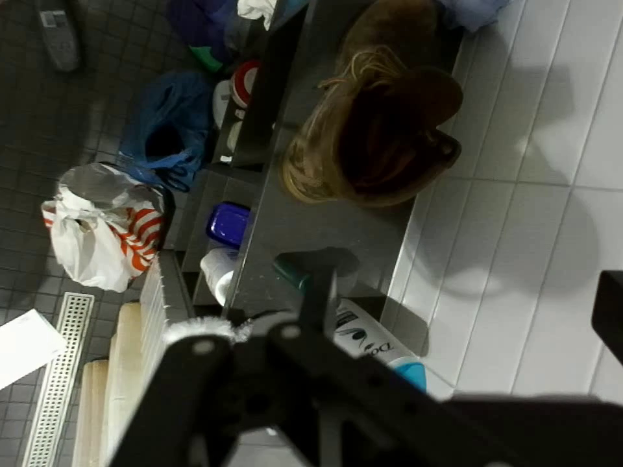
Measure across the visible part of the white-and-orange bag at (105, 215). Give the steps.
Physical size ≈ 29.0 cm
Edges: (72, 280), (127, 175)
Apparent size = sqrt((127 - 72)^2 + (280 - 175)^2) = 119 px
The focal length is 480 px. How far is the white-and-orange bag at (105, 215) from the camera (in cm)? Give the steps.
Depth = focal length * physical size / apparent size = 480 * 29.0 / 119 = 117.0 cm
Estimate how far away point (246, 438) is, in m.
0.506
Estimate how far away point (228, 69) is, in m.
1.234
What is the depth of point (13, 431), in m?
1.238
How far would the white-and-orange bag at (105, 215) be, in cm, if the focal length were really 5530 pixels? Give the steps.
Depth = focal length * physical size / apparent size = 5530 * 29.0 / 119 = 1347.6 cm
